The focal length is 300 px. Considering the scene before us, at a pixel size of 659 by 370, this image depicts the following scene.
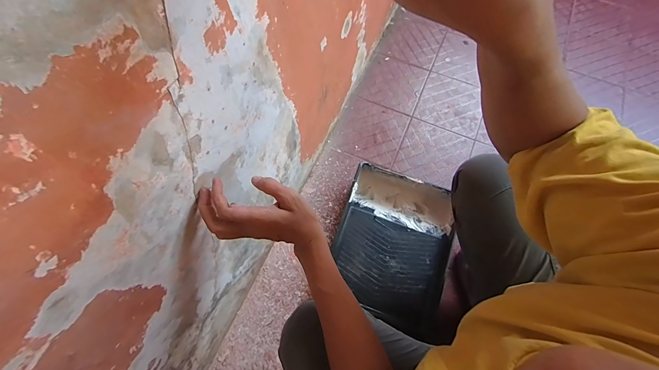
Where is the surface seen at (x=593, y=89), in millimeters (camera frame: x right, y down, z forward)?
(906, -327, 1028)

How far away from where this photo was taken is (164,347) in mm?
423

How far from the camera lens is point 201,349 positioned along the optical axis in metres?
0.578

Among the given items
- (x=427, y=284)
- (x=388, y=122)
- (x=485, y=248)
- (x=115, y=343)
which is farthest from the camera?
(x=388, y=122)

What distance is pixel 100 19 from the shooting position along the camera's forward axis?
0.569ft

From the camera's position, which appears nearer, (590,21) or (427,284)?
(427,284)

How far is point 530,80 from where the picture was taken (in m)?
0.195

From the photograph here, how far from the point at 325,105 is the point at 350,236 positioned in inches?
13.15

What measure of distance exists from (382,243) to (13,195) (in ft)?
2.275

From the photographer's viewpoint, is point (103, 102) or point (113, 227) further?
point (113, 227)

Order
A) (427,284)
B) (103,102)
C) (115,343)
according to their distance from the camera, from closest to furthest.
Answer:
(103,102)
(115,343)
(427,284)

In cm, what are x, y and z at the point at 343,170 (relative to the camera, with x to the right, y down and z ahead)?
(4.0, -4.4, 87.4)

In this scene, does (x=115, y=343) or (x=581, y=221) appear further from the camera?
(x=115, y=343)

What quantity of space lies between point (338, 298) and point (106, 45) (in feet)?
1.070

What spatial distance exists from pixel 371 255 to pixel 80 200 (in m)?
0.638

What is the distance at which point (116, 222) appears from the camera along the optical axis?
0.245 meters

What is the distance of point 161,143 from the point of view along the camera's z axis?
0.852 ft

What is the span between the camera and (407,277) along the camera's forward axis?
737mm

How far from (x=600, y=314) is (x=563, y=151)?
0.418ft

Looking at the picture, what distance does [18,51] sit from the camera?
0.145 m

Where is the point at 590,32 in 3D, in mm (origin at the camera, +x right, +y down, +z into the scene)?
(976, -568, 1117)

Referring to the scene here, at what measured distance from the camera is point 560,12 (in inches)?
46.66

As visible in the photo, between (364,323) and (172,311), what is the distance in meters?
0.253
